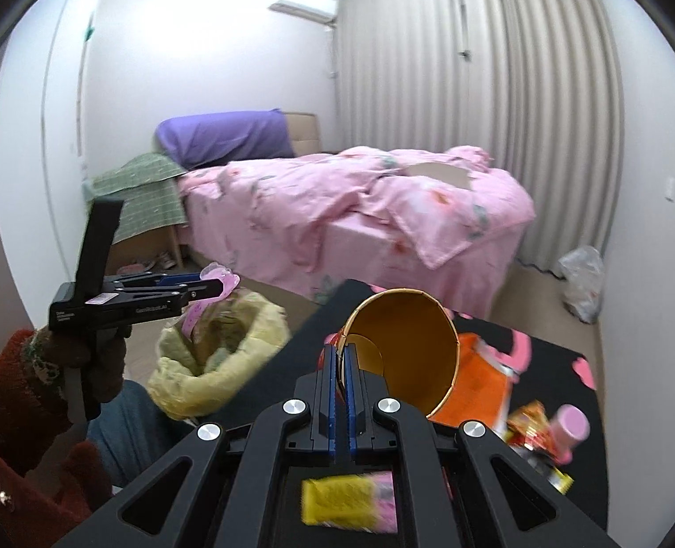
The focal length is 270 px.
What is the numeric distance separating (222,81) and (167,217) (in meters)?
1.27

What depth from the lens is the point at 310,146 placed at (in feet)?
8.02

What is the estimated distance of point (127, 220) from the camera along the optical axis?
51.37 inches

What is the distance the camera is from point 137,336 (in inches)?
43.63

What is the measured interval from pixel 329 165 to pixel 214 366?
24.54 inches

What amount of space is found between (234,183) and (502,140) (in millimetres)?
1944

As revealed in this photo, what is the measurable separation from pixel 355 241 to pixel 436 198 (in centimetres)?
22.5

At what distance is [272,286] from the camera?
3.379 feet

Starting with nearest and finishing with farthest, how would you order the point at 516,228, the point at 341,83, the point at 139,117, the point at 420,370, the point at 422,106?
the point at 420,370
the point at 516,228
the point at 139,117
the point at 422,106
the point at 341,83

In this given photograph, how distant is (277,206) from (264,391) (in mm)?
520

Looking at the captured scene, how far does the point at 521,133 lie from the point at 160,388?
239.4cm

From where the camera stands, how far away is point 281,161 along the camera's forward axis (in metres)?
0.99

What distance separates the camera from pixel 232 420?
0.26 meters

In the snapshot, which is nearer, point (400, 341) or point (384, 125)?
point (400, 341)

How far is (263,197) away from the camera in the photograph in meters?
0.72

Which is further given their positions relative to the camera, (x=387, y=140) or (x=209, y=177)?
(x=387, y=140)

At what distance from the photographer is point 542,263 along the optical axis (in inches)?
68.93

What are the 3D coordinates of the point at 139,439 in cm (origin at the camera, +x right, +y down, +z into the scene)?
(-30.3, 24.8, 27.7)

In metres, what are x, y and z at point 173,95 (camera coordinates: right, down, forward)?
(-1.237, -1.374, 1.476)

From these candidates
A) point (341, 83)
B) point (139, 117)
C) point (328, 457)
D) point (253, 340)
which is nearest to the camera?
point (328, 457)

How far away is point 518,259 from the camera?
1894 mm

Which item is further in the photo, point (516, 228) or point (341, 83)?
point (341, 83)

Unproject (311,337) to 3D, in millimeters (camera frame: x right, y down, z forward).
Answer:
(-39, 95, 400)
